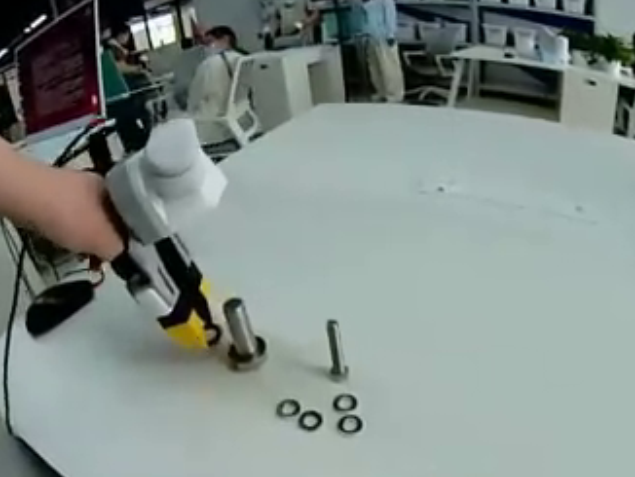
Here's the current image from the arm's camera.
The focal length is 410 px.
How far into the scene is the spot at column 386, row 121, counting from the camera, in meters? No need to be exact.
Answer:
approximately 1.01 m
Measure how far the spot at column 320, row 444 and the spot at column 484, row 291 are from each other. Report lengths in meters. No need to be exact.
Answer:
approximately 0.24 m
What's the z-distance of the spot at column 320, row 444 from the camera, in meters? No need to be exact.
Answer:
approximately 0.28 m
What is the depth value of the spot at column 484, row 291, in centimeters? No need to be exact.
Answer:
approximately 41 cm
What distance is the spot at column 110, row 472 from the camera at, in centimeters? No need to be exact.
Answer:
approximately 27 cm
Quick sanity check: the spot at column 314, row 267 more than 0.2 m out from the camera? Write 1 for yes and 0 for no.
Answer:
1
